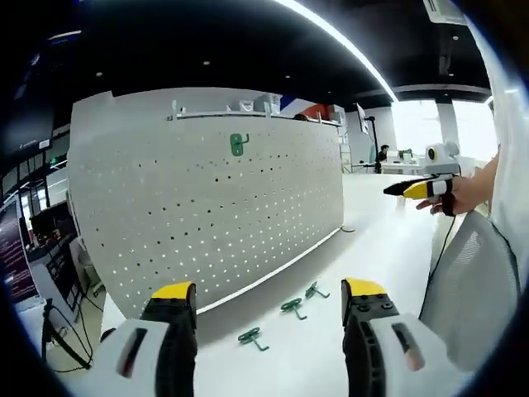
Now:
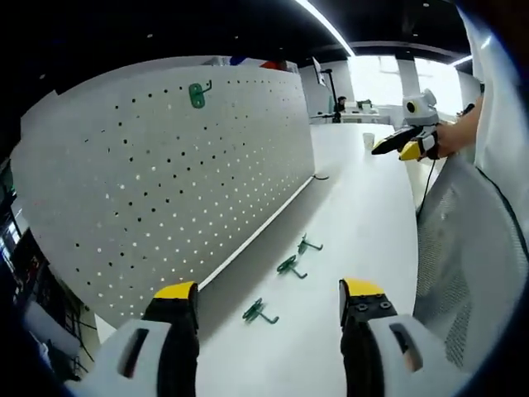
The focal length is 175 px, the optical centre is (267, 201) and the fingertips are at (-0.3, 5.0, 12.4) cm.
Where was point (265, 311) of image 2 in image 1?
[259, 339]
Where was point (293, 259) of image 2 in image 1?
[299, 301]
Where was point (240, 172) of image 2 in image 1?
[267, 216]
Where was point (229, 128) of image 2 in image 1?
[263, 175]
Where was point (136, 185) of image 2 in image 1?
[175, 211]
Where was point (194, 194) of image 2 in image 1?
[223, 229]
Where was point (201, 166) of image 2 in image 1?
[233, 206]
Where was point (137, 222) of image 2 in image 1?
[170, 240]
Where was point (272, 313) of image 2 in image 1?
[265, 342]
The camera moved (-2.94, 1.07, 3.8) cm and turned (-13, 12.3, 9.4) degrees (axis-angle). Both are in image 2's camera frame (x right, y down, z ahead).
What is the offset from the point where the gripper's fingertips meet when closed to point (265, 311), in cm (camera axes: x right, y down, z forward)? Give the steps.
In image 1: (259, 339)
Lens distortion: too large to triangulate
Depth by eye ≈ 23.2 cm
Right of the camera ≈ -0.2 cm
Down from the camera ≈ 16.9 cm
From the fingertips = (right, down, depth) - fingertips = (-0.2, 16.9, 23.2) - (-0.3, 5.0, 12.4) = (0.1, 11.9, 10.8) cm
Between the fingers? no
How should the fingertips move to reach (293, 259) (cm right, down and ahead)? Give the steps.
In image 1: (299, 301)
Lens distortion: too large to triangulate
Depth by eye ≈ 30.3 cm
Right of the camera ≈ 4.9 cm
Down from the camera ≈ 10.4 cm
From the fingertips = (right, down, depth) - fingertips = (4.9, 10.4, 30.3) - (-0.3, 5.0, 12.4) = (5.2, 5.4, 17.9) cm
Between the fingers? no
